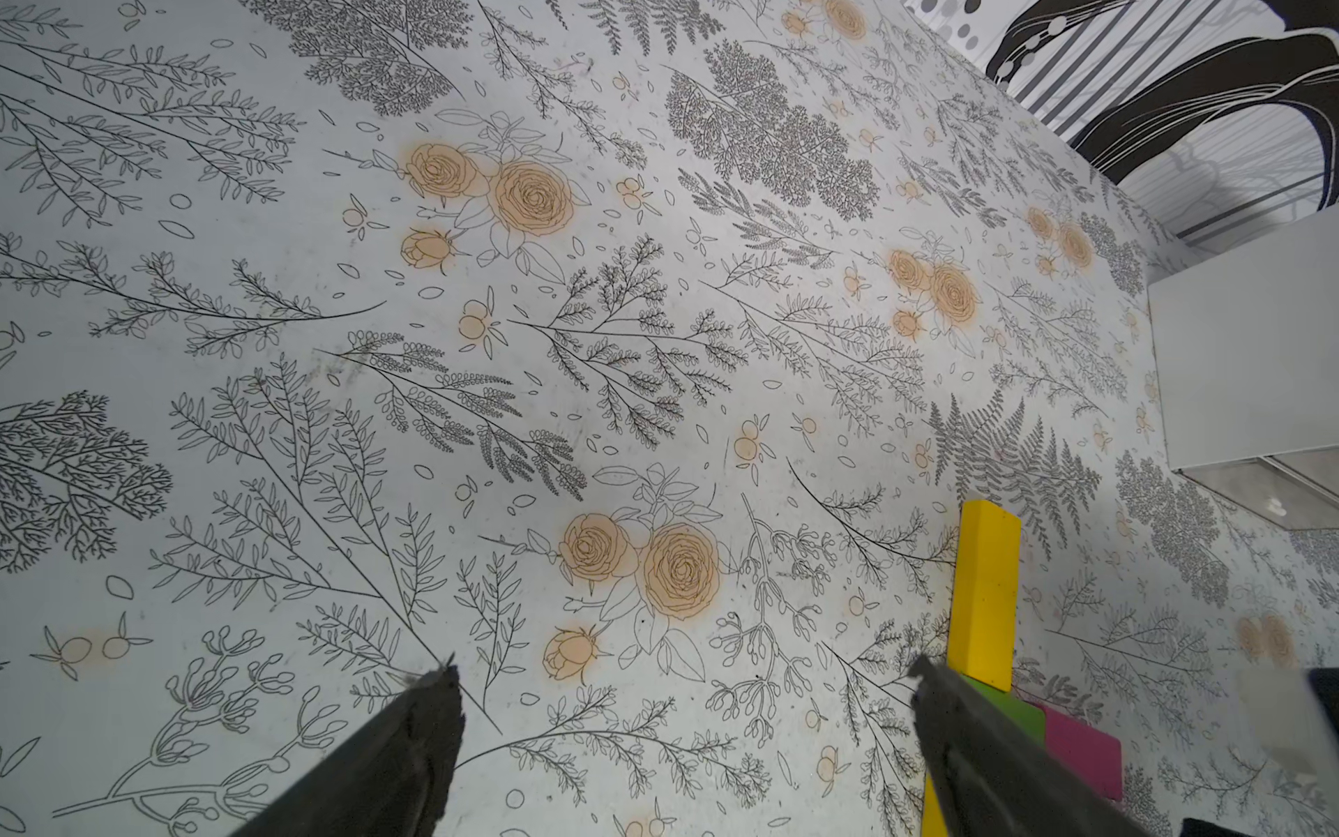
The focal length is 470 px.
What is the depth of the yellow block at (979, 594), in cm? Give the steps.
Physical span ≈ 3.3 cm
Edges: (953, 592), (1016, 597)
Span in pixels = √((1016 - 953)² + (597 - 592)²) = 63 px
Depth = focal length × physical span / span in pixels = 470 × 3.3 / 63 = 24.6 cm
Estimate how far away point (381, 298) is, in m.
0.195
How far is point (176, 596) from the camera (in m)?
0.152
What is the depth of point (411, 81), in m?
0.223
